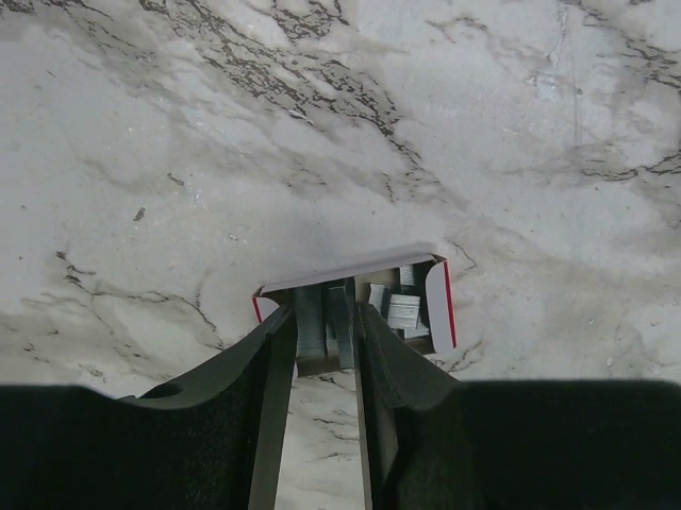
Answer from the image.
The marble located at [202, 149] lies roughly 71 mm from the fingertips.
